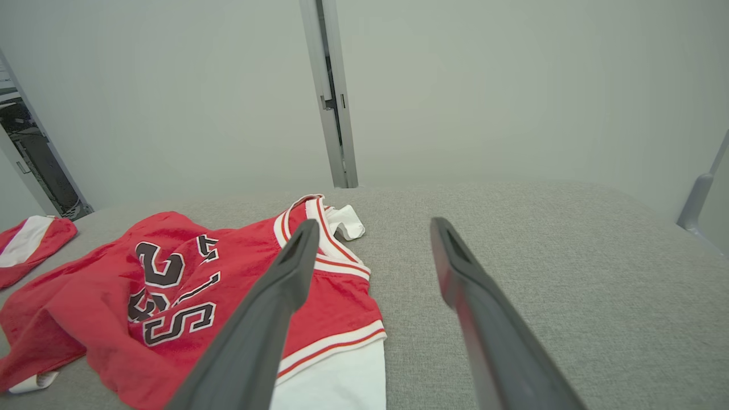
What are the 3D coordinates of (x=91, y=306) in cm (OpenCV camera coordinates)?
(-24.0, 9.0, 23.6)

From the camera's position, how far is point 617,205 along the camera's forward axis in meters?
0.389

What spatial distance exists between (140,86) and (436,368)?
1.012 metres

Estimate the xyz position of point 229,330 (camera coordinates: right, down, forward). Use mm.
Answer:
(-30, 29, 63)

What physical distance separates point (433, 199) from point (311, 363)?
0.300 m

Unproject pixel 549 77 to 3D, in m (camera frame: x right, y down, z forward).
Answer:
(0.434, -0.296, 0.646)

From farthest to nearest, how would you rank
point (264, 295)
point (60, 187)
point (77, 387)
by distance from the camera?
point (60, 187) → point (77, 387) → point (264, 295)

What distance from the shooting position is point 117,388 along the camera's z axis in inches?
8.21

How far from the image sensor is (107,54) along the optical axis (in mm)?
749

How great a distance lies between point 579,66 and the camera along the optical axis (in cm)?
62.7

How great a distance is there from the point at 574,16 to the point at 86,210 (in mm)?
1634

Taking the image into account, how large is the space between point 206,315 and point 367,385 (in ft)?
0.520

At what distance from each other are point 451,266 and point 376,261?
0.784 ft

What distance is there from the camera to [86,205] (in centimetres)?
102.0

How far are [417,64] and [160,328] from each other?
2.261ft

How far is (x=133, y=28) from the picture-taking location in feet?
2.326

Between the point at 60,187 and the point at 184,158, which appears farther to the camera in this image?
the point at 60,187

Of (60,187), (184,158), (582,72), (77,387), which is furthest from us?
(60,187)

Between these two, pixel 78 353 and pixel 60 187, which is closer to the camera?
pixel 78 353

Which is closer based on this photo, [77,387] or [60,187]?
[77,387]

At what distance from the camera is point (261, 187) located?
0.886m

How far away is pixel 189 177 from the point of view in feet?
2.967

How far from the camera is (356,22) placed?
25.40 inches
